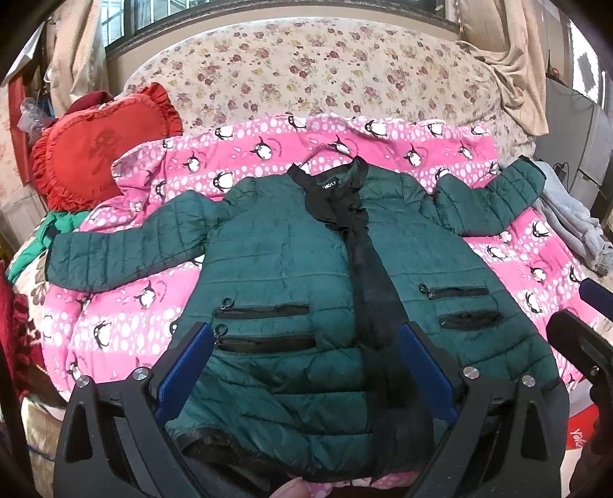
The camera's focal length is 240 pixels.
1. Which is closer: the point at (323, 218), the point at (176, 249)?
The point at (176, 249).
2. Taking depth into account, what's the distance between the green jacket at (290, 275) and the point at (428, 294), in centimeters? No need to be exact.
18 cm.
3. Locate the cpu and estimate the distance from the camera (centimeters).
I can't find the cpu in this picture.
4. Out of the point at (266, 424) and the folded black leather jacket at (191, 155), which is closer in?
No folded black leather jacket in view, so I can't say.
